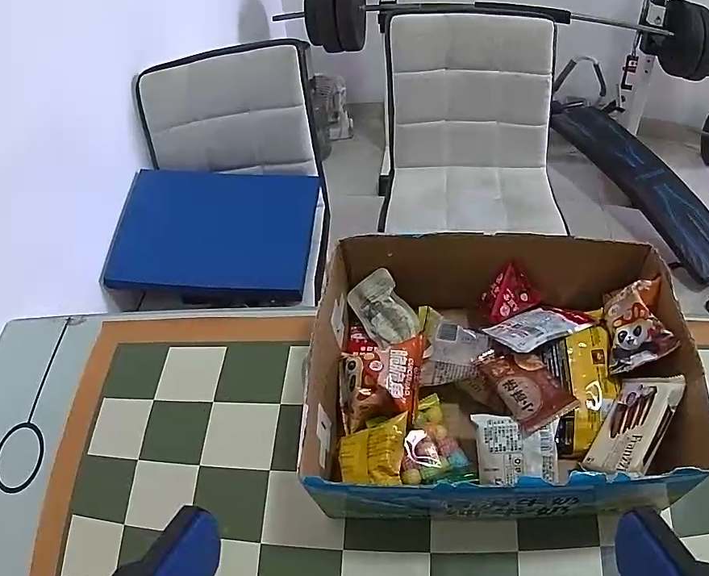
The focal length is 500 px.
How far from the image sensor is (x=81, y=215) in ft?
2.749

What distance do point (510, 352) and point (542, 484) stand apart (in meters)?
0.157

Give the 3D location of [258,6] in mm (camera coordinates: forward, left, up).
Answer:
(1611, 379, 1052)

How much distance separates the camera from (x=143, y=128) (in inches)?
40.22

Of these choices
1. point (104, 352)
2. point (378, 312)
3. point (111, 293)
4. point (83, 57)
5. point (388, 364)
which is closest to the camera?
point (388, 364)

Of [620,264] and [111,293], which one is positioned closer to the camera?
[620,264]

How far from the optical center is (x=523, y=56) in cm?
97.9

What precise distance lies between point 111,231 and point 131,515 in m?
0.679

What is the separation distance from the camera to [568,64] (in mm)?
1716

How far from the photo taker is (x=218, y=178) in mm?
1018

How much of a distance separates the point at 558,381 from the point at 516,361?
0.043 metres

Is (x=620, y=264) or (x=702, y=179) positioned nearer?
(x=620, y=264)

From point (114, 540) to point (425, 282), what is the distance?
0.415m

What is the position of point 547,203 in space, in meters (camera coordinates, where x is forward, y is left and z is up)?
(1.065, -0.433, 0.203)

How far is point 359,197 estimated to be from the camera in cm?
181.0

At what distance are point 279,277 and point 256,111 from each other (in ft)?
1.221

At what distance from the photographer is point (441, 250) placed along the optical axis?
18.51 inches

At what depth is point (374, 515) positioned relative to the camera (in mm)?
378

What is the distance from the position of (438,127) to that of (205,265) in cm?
61.7

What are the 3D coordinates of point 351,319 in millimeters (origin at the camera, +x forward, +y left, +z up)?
(522, 3, -33)

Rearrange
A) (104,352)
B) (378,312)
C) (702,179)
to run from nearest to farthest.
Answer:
1. (378,312)
2. (104,352)
3. (702,179)

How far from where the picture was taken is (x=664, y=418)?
0.339 metres

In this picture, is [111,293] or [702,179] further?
[702,179]
